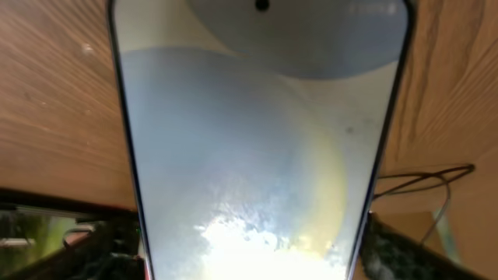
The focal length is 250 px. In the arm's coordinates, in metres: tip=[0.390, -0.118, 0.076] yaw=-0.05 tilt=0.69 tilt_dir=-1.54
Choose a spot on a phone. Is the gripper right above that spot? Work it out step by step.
Phone: pixel (258, 78)
Spot straight below the gripper: (247, 229)
Gap right in the image ~ 0.006 m
Gap up in the image ~ 0.045 m
Image right, in the arm's axes = (cos(yaw), sin(yaw)) = (cos(-0.05), sin(-0.05)) = (0.999, -0.050)
Image up, in the arm's axes = (-sin(yaw), cos(yaw)) = (0.050, 0.999)
Move = gap right * image right + gap up * image up = 0.006 * (0.999, -0.050) + 0.045 * (0.050, 0.999) = (0.008, 0.045) m
New position = tip + move = (0.390, -0.118) + (0.008, 0.045) = (0.398, -0.073) m
Distance to move = sqrt(0.008**2 + 0.045**2) = 0.046 m
Lined up (within 0.02 m)? 0.046 >= 0.02, so no
